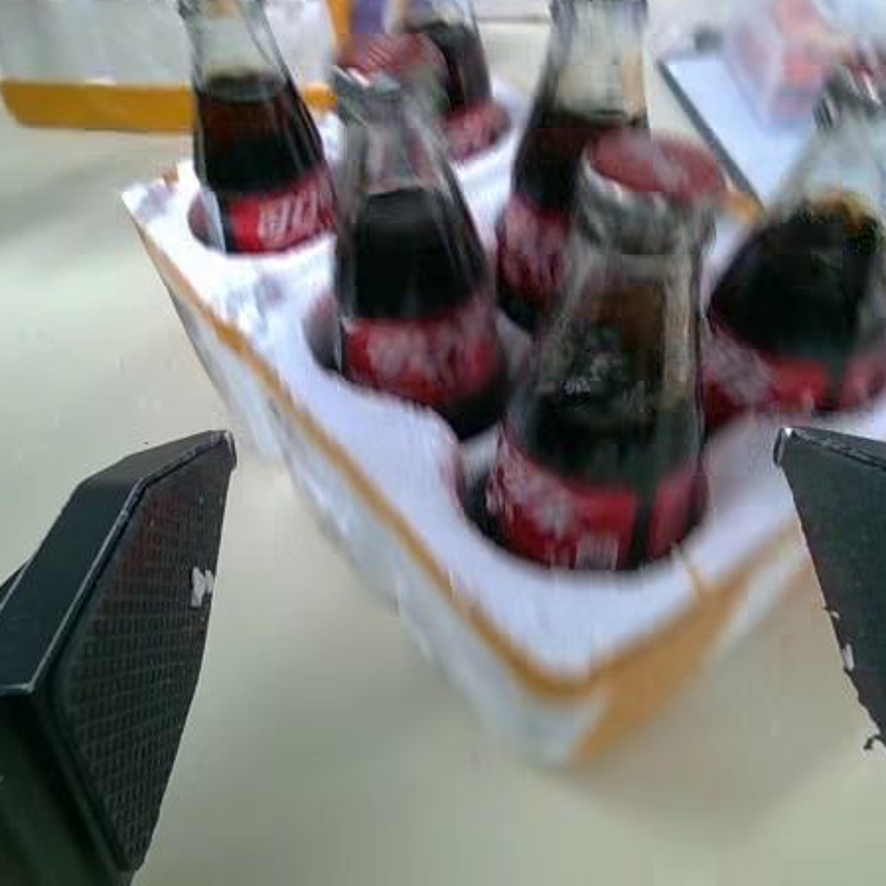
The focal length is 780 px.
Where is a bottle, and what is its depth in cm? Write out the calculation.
Pixel: (594, 480)
Opposite edges: (576, 567), (690, 144)
Size in the image = √((690 - 576)² + (567 - 144)²) = 438 px
Physical size ≈ 9.5 cm
Distance from the camera = focal length × physical size / size in the image = 780 × 9.5 / 438 = 16.9 cm
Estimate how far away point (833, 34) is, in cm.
46.0
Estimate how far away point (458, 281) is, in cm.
21.1
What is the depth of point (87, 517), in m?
0.073
